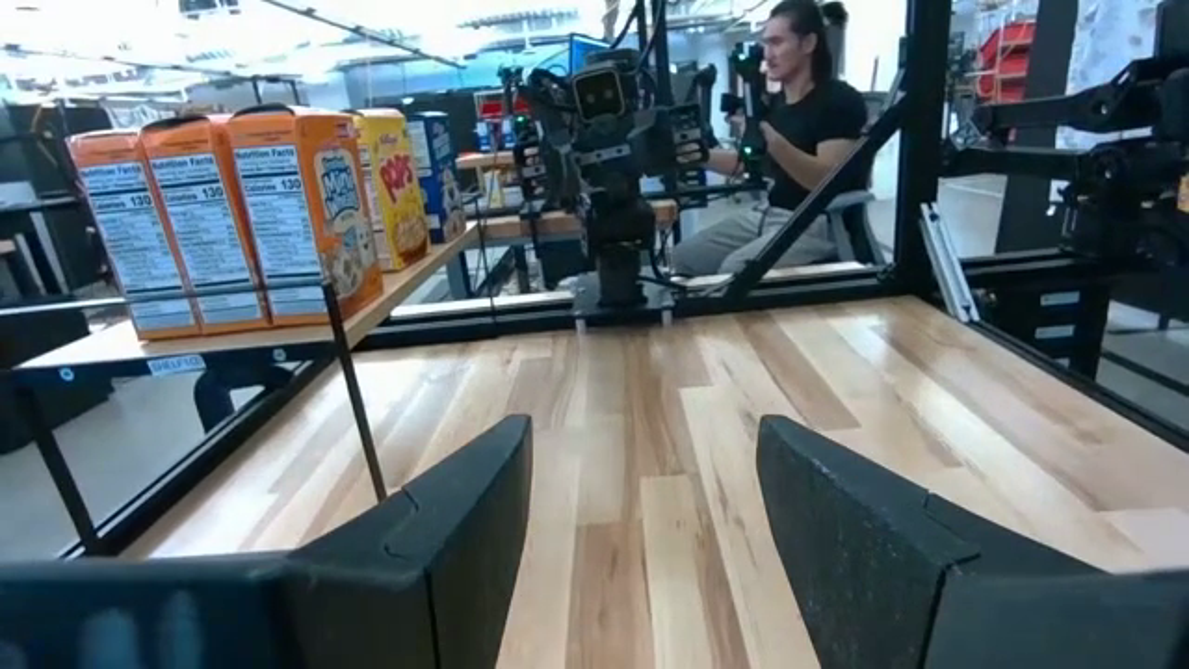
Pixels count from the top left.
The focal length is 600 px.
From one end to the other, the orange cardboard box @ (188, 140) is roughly 12.1 centimeters.
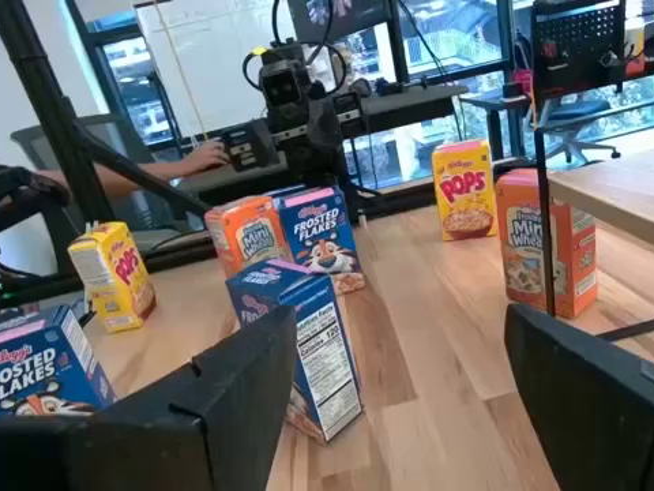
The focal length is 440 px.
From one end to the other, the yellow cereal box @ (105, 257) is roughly 13.1 centimeters.
